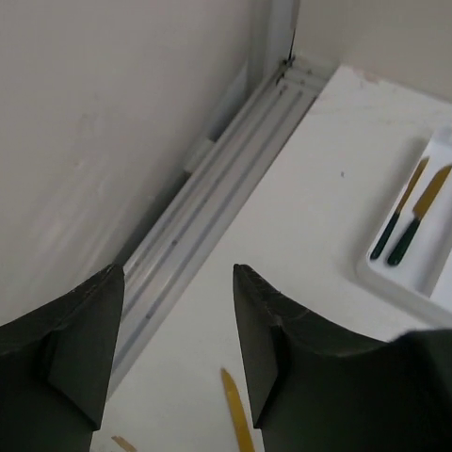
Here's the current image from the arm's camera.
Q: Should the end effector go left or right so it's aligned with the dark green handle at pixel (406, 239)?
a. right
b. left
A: a. right
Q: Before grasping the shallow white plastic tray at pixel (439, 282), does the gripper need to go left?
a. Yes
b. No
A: b. No
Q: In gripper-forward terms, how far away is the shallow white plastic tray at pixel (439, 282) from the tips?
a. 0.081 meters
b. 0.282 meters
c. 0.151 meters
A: c. 0.151 meters
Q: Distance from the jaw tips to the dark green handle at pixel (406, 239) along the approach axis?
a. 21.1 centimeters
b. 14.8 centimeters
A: a. 21.1 centimeters
